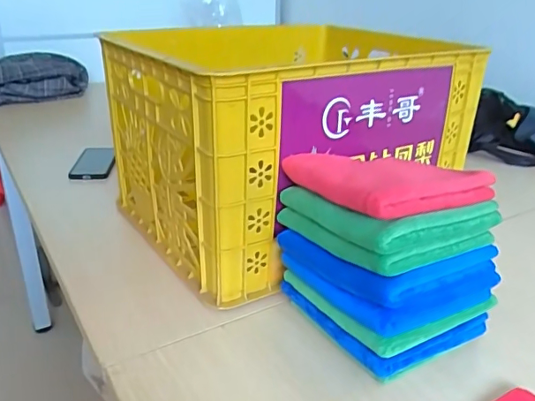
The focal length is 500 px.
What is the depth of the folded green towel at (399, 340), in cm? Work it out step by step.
Edges: (283, 277), (496, 302)
True span ~ 24.2 cm
Span in the image = sqrt((496 - 283)**2 + (302 - 277)**2) = 214 px
Distance = focal length * true span / span in the image = 500 * 24.2 / 214 = 56.5 cm
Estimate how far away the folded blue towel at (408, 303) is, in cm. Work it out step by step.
Edges: (278, 244), (500, 277)
True span ~ 25.2 cm
Span in the image = sqrt((500 - 278)**2 + (277 - 244)**2) = 224 px
Distance = focal length * true span / span in the image = 500 * 25.2 / 224 = 56.2 cm
